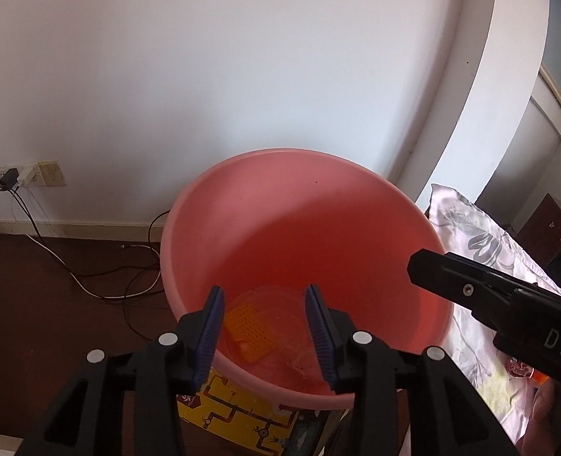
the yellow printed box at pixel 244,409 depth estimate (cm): 26.7
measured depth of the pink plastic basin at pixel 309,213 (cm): 28.3
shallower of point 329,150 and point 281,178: point 281,178
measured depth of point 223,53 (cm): 39.9
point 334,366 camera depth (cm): 6.8
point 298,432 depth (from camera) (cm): 25.3
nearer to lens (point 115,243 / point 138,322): point 138,322
